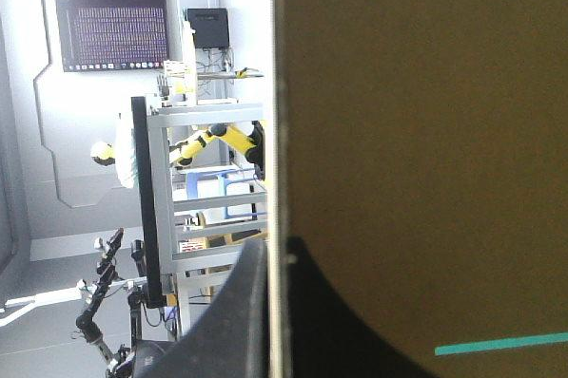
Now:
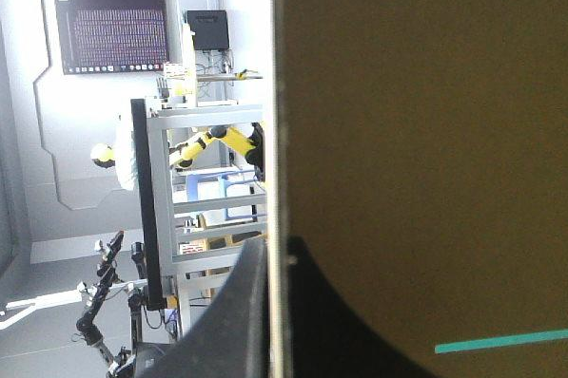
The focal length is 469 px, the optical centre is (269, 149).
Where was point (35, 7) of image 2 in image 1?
[35, 4]
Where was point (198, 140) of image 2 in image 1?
[198, 138]
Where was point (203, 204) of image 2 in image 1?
[203, 202]
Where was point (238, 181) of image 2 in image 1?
[238, 180]
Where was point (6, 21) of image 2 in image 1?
[6, 18]
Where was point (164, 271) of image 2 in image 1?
[163, 269]
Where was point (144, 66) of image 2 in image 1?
[144, 64]
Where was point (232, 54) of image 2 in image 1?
[232, 52]
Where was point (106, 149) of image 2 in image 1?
[105, 147]
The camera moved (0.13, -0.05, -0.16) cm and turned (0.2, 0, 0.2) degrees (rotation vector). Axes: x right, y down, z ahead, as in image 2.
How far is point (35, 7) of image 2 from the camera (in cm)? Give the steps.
Same point in image 1: (35, 4)
Lens distortion: small
With the camera's turn undone = (35, 4) rotated by (-0.2, 0, -0.2) degrees = (35, 7)
Disparity in x = 35 − 35 = 0 px, too small to triangulate
Depth by eye ≈ 530.9 cm
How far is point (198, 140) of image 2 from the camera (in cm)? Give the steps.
Same point in image 1: (198, 138)
Lens distortion: small
With the camera's turn undone = (198, 138) rotated by (-0.2, 0, -0.2) degrees = (198, 140)
Disparity in x = 198 − 198 = 0 px, too small to triangulate
Depth by eye ≈ 344.6 cm
